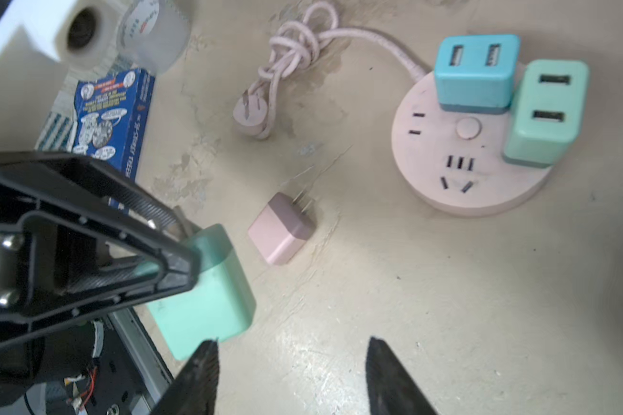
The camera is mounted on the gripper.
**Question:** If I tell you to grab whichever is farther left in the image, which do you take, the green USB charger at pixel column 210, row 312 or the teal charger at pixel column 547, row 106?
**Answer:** the green USB charger

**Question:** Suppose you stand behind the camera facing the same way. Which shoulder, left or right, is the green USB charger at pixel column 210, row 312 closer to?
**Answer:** left

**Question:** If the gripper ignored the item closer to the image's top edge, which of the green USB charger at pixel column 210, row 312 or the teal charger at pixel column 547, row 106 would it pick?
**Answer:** the green USB charger

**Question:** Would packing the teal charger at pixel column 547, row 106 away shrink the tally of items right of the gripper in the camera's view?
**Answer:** yes

